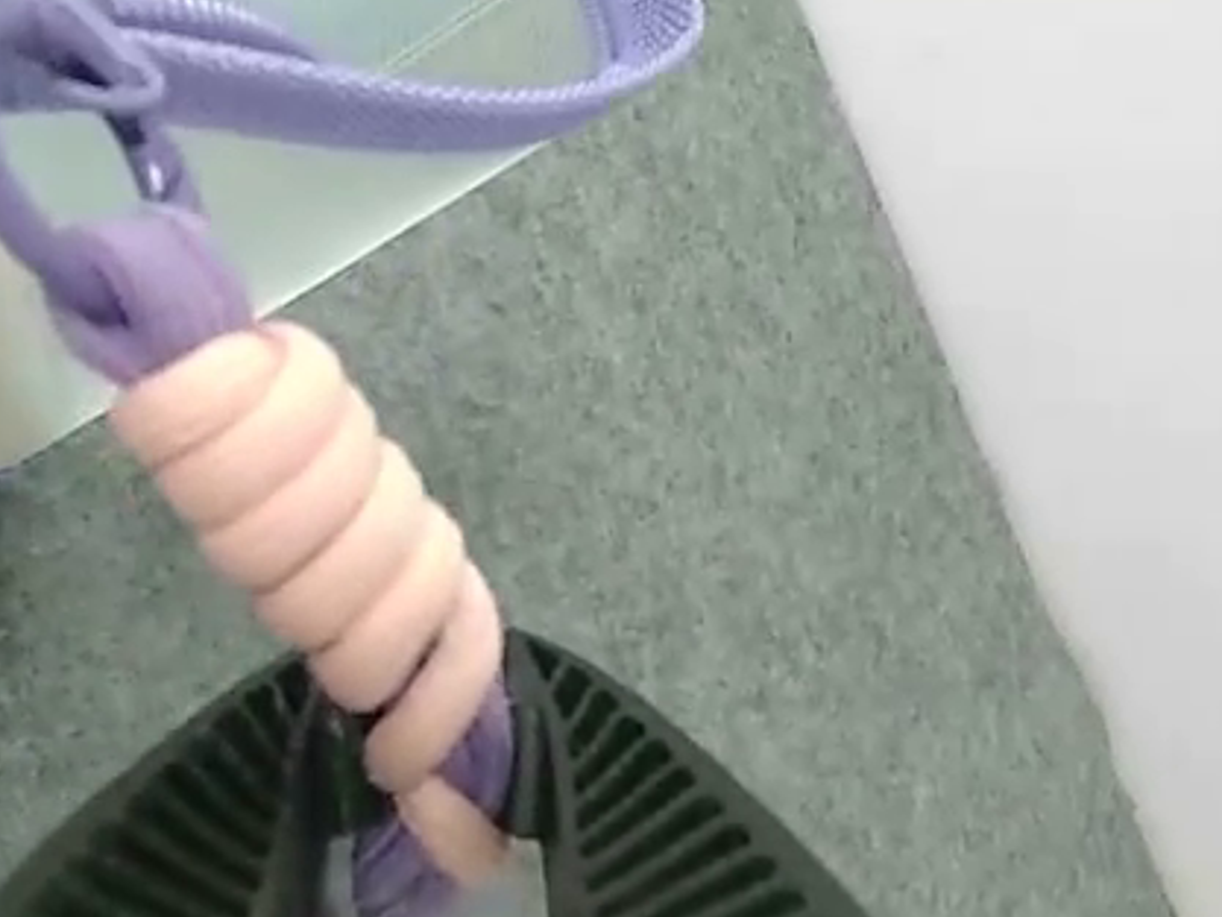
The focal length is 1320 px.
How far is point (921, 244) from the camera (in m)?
0.522
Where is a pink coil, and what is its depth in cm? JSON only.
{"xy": [303, 505], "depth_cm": 9.4}
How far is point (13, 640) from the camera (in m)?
0.309
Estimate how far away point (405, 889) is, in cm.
11.2
